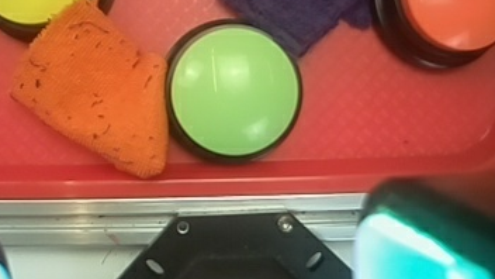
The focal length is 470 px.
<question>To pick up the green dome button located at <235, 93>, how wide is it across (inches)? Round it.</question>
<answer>3 inches.</answer>
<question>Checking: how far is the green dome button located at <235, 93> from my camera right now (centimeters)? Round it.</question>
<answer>26 centimeters.</answer>
